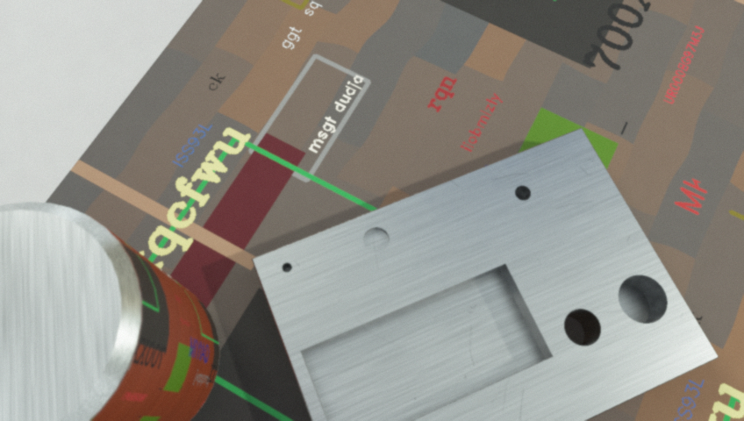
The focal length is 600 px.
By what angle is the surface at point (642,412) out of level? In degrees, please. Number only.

0

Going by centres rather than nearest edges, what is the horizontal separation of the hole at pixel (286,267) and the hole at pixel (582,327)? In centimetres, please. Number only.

13

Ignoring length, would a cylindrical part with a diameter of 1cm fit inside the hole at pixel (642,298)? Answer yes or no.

Yes

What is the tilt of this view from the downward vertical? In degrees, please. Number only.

19

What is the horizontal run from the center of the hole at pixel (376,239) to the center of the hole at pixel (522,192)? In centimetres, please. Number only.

7

